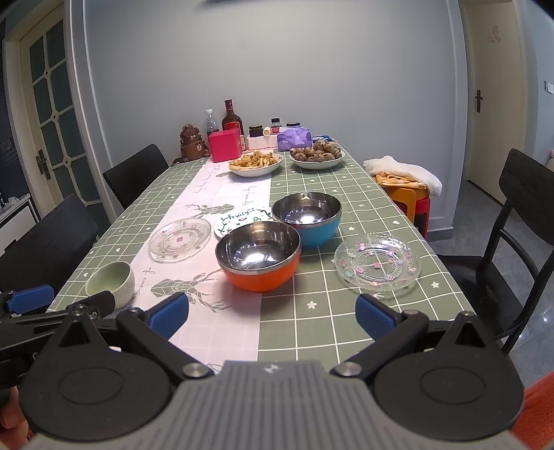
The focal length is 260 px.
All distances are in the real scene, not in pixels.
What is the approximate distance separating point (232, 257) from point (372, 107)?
116.3 centimetres

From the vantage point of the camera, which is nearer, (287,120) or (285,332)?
(285,332)

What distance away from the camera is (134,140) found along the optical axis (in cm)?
121.3

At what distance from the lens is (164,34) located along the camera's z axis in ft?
3.02

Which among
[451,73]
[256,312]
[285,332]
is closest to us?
[285,332]

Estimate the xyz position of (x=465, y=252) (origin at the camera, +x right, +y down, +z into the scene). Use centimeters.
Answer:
(129.5, 12.8, 140.2)

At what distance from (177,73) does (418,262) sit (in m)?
1.28

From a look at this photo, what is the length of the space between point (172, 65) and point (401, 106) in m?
1.20

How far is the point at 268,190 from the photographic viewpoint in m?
0.73

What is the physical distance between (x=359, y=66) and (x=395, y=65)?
0.21 metres

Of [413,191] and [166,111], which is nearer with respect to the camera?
[413,191]

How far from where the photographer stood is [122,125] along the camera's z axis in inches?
45.87

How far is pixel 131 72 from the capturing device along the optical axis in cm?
101.0

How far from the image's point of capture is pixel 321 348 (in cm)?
29.5

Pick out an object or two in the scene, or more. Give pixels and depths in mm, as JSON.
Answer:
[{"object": "orange bowl", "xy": [259, 259], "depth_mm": 411}]

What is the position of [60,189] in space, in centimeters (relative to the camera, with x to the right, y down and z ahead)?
(-166.4, -34.1, 149.2)

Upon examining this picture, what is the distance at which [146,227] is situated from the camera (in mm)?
633

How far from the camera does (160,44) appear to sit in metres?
0.95
